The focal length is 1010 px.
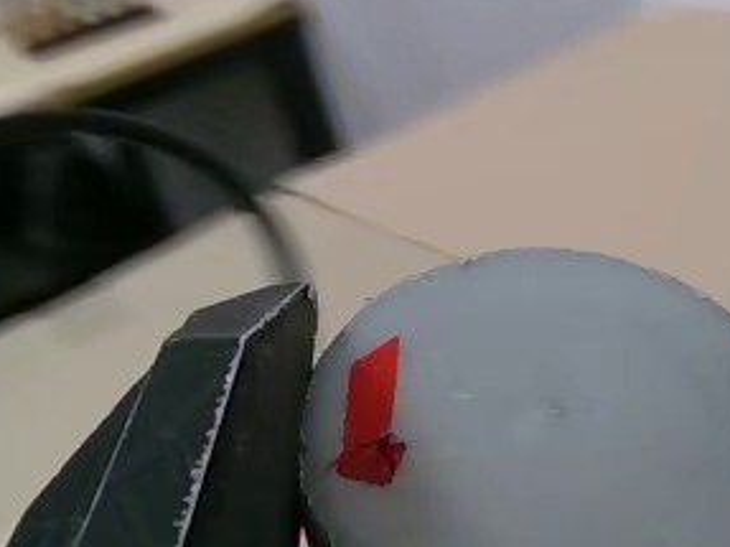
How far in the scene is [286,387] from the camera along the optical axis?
89 mm

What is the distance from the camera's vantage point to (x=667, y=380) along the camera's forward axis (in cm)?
8.8

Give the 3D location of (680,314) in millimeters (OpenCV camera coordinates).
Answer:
(30, 4, 94)

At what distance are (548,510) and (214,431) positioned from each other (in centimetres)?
2.8

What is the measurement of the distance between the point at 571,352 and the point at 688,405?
12mm

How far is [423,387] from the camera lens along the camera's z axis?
0.090m

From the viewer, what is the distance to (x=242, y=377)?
7.7 cm

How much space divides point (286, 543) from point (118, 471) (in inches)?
0.91

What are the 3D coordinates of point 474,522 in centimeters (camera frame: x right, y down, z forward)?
(0.9, 2.0, 8.0)

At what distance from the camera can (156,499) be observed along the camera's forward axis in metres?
0.065

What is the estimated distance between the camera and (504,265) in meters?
0.101

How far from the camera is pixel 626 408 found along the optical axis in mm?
86

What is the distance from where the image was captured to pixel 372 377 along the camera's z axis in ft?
0.301

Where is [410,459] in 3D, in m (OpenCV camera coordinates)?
(0.004, 0.016, 0.085)

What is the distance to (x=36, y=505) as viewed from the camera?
6.7 centimetres
